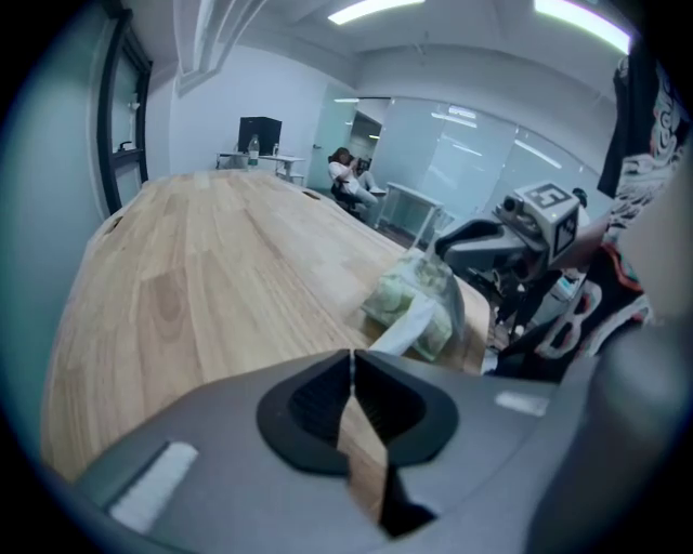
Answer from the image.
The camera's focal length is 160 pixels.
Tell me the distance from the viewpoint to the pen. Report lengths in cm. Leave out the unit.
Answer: pen not visible
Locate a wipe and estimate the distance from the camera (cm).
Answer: <407, 329>, 15.6 cm
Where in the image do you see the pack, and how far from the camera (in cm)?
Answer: <407, 287>, 18.4 cm
